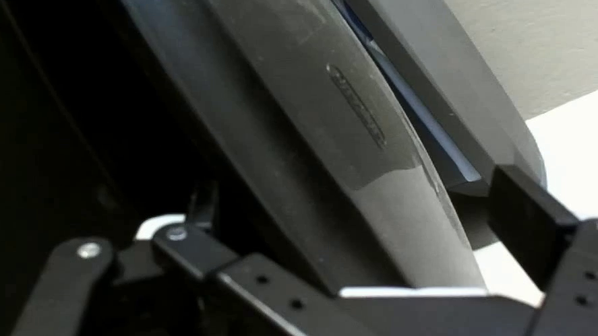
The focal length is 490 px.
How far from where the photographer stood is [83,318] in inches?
3.42

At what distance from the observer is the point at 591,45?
2.175 feet

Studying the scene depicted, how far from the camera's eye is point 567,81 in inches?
27.29

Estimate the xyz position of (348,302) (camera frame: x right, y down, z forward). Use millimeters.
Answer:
(9, 26, 98)

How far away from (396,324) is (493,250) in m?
0.444

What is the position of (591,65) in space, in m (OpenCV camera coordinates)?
(0.386, -0.137, 0.675)

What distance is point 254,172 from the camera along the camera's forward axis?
0.140 m

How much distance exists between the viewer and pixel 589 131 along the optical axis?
0.605 m

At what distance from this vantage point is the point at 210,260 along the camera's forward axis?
10.3 centimetres

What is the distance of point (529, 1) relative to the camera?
66.1 centimetres

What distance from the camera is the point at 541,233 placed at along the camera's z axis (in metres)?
0.138

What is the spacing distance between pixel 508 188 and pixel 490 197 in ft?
0.046

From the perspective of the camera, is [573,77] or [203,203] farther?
[573,77]

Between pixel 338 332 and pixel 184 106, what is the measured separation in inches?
3.11

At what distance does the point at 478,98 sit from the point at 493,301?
42.6 cm

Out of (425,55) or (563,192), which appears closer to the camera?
(425,55)

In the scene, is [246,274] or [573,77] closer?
[246,274]
